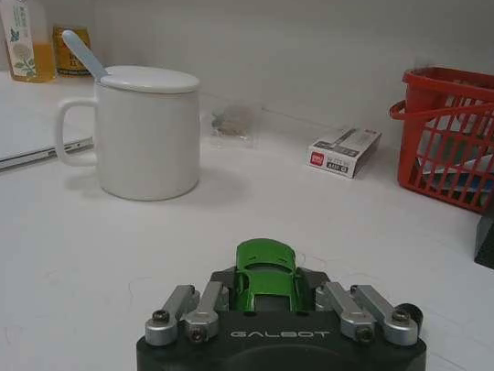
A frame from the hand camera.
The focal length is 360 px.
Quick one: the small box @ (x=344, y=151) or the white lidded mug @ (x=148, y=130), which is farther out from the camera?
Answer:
The small box is more distant.
